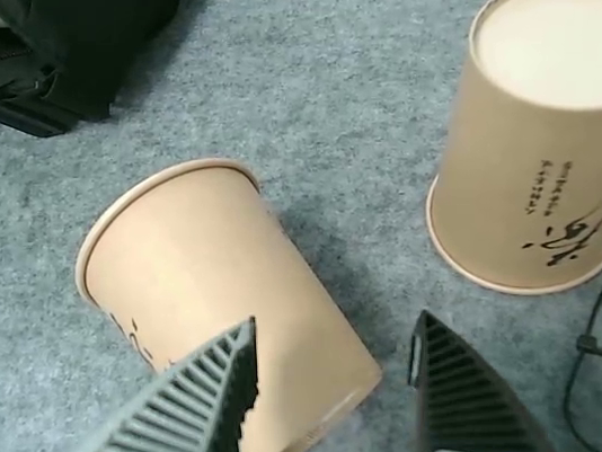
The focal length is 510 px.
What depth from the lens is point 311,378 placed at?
0.146 m

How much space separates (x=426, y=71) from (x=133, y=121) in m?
0.164

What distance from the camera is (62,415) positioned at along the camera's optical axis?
21.3 cm

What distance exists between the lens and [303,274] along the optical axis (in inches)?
6.58

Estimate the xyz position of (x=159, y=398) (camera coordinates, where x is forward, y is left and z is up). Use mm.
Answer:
(95, 26, -32)

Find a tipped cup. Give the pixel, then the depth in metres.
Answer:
(212, 298), 0.152 metres

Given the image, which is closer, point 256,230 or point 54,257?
point 256,230

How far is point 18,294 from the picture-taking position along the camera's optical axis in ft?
0.818

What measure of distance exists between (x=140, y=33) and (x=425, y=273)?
0.213 metres

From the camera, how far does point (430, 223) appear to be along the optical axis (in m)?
0.217

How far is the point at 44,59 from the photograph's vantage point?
0.247 meters

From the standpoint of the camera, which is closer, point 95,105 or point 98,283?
point 98,283

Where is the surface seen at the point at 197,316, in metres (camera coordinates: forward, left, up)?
(0.151, 0.031, -0.027)

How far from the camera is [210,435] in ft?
0.283

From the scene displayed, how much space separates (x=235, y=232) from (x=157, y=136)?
0.472ft

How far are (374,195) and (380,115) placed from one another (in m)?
0.047

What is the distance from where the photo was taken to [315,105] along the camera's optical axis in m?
0.270

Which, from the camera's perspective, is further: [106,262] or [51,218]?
[51,218]
